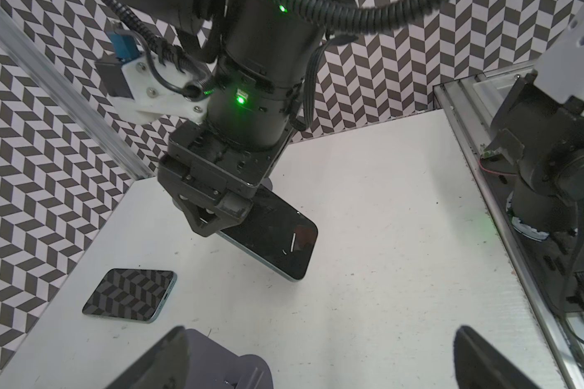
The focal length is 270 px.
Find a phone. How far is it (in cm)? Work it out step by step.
Position in the image: (132, 291)
Endpoints: (126, 318), (132, 268)
Apparent size = √((132 - 126)² + (318 - 268)²) = 50 px
Physical size ≈ 7.3 cm
Depth = focal length · physical size / apparent size = 270 · 7.3 / 50 = 39.4 cm
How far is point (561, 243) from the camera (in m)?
0.274
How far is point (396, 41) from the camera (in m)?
0.502
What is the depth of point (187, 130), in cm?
19.1
